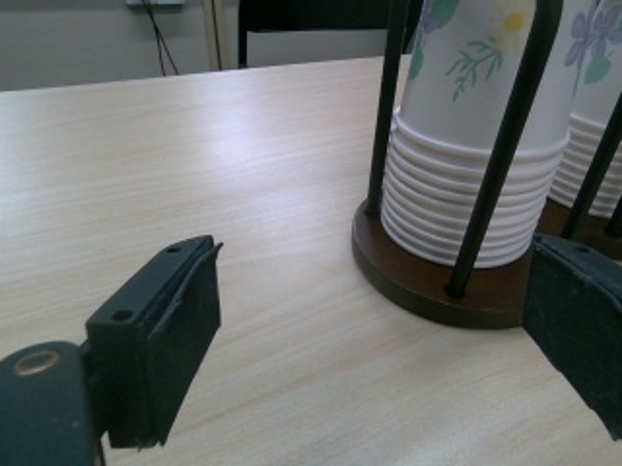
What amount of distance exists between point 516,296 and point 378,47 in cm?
163.8

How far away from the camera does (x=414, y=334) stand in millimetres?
166

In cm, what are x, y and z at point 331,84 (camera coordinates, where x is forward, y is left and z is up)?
(43.9, -2.2, 15.5)

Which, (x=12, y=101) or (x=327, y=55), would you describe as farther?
(x=327, y=55)

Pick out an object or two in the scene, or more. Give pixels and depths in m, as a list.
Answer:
- holder [422, 282]: 0.173 m
- cups [459, 208]: 0.165 m

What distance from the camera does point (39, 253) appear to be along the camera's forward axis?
0.208m

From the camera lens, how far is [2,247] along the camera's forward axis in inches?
8.33

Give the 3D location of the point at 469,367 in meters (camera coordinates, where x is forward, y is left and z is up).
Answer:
(0.153, -0.059, -0.050)

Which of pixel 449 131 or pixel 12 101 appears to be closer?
pixel 449 131

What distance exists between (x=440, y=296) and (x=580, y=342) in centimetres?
9.4

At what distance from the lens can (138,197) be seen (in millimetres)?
251

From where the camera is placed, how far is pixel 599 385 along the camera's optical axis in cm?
6.8

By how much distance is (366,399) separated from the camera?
0.469 ft

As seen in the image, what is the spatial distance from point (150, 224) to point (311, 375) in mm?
129

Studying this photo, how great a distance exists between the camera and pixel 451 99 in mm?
149

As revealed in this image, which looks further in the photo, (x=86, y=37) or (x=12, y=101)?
(x=86, y=37)

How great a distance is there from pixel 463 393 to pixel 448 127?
0.313ft

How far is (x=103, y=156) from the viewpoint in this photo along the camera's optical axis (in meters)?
0.296
